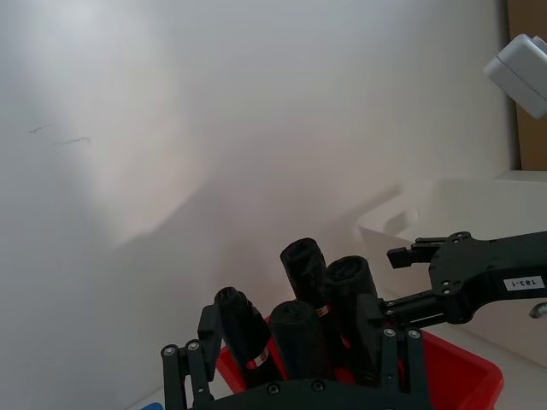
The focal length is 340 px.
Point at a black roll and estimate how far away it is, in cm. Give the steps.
Pixel: (297, 332)
Endpoints: (278, 349), (323, 336)
Apparent size = √((323 − 278)² + (349 − 336)²) = 47 px
True size ≈ 3.6 cm
Depth = focal length × true size / apparent size = 340 × 3.6 / 47 = 26.0 cm
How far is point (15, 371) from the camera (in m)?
0.381
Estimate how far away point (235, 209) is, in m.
0.490
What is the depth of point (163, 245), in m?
0.447
